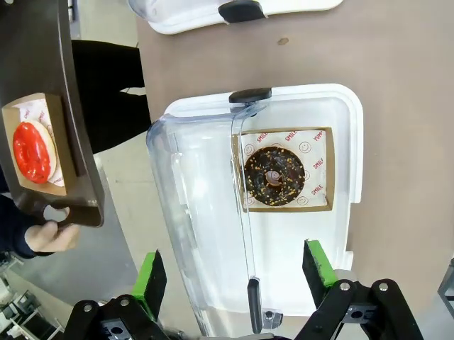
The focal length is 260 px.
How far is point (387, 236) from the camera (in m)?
0.391
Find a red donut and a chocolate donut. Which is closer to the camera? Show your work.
Red donut: at (33, 148), depth ~ 27.5 cm
Chocolate donut: at (274, 191), depth ~ 37.9 cm
Compare the depths: 27.5 < 37.9
Answer: red donut
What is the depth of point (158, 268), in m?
0.131
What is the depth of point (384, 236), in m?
0.393
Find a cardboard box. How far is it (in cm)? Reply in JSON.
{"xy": [10, 112], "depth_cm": 26.7}
